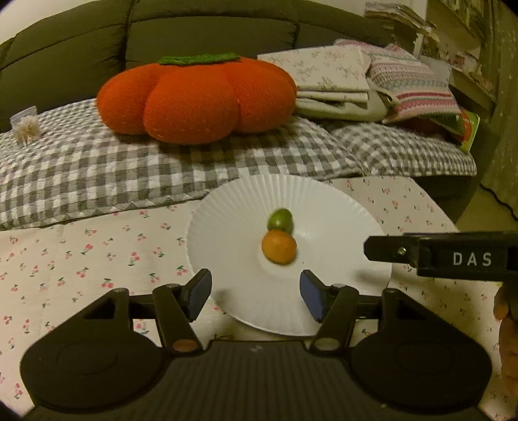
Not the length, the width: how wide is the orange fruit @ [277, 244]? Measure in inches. About 1.5 in, judging by the image.
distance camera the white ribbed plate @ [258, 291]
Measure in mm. Looks like 216 mm.
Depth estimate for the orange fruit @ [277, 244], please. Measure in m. The depth is 0.239 m.
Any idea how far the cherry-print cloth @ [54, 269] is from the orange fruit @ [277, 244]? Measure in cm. It's about 27.0 cm.
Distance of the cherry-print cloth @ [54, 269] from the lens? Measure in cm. Its depth is about 21.3 cm.
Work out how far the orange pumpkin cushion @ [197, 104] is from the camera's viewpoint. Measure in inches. I'd say 10.8 in.
